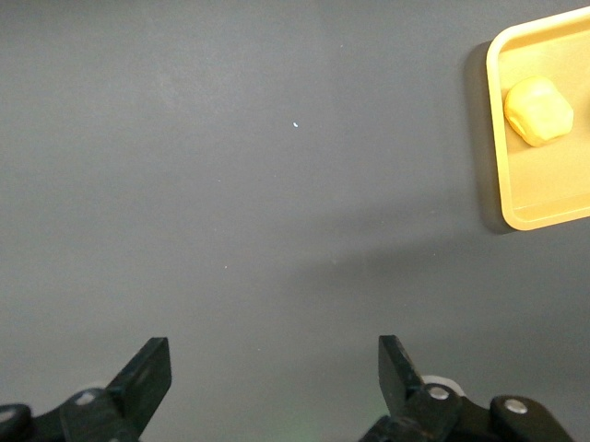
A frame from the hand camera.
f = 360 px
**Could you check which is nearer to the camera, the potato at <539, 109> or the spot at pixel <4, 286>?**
the potato at <539, 109>

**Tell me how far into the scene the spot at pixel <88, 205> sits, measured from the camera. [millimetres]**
~499 mm

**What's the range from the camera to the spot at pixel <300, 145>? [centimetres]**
~48.6 cm

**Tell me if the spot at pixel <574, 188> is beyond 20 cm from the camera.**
yes

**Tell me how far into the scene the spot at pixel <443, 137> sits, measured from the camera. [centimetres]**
~48.8 cm

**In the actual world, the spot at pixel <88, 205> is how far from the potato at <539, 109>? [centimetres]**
~61.0 cm

